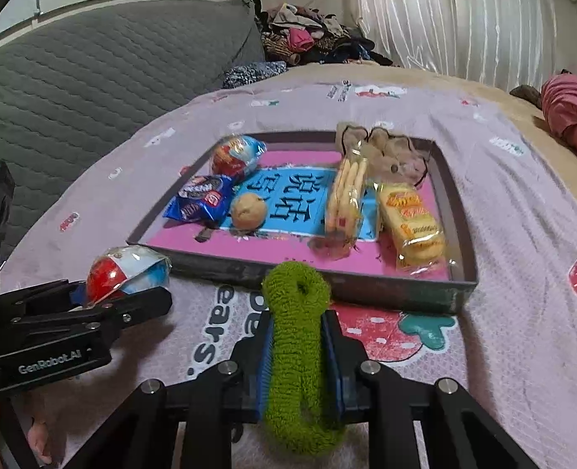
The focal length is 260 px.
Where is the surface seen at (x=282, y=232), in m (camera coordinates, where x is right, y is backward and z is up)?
(-0.005, -0.233, 0.002)

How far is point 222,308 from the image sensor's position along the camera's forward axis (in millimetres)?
188

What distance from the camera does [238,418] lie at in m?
0.058

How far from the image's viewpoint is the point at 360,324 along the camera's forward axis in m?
0.159

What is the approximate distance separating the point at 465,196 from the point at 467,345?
6.96 inches

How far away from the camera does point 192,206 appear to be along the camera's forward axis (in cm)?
25.7

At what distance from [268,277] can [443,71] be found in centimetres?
255.5

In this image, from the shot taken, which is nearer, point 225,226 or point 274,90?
point 225,226

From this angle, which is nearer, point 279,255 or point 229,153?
point 279,255

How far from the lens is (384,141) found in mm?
260

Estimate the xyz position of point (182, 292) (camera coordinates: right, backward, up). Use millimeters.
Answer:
(-92, -204, -49)

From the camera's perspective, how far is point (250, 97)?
2.089 feet

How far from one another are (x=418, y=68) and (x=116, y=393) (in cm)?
255.1

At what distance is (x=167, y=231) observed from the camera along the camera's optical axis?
0.866ft

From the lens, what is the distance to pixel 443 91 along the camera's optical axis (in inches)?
24.16

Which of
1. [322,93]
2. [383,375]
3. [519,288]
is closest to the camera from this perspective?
[383,375]

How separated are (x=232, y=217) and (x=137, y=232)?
10.8 centimetres
